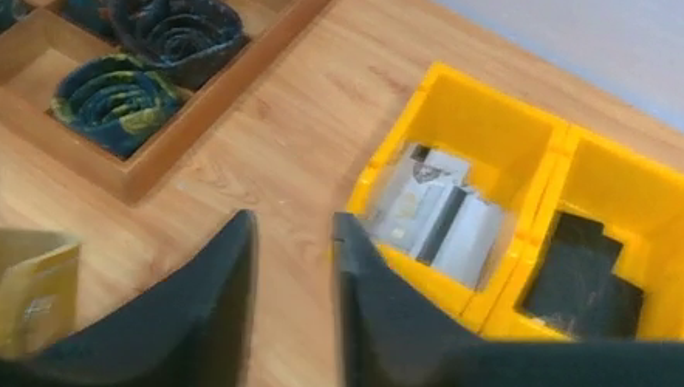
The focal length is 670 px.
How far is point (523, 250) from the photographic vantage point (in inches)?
17.86

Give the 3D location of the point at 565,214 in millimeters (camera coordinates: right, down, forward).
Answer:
(184, 16, 557)

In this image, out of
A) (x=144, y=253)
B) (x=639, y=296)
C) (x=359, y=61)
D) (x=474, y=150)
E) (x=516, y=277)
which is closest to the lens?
(x=516, y=277)

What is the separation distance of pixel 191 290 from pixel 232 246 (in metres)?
0.024

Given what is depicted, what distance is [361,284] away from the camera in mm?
102

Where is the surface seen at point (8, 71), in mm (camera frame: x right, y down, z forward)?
(-285, -104, 552)

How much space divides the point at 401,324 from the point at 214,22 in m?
0.519

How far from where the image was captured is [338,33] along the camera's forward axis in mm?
656

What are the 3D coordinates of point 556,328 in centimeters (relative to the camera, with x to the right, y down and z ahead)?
(15.4, 9.7, 49.3)

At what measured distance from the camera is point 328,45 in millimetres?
645

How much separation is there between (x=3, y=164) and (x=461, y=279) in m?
0.368

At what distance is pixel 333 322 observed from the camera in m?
0.489

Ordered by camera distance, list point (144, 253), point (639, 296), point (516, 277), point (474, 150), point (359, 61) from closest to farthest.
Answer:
1. point (516, 277)
2. point (144, 253)
3. point (639, 296)
4. point (474, 150)
5. point (359, 61)

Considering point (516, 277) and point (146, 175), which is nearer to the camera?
point (516, 277)

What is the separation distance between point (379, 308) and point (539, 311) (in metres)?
0.436

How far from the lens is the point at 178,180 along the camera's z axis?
53.4 centimetres

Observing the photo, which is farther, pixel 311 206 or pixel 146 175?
pixel 311 206

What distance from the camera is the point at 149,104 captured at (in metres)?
0.520

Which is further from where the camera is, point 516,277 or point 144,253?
point 144,253

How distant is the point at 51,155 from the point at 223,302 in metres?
0.472

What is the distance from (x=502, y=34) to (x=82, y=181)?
17.23 inches

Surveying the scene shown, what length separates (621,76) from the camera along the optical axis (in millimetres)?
651

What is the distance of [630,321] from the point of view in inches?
20.22
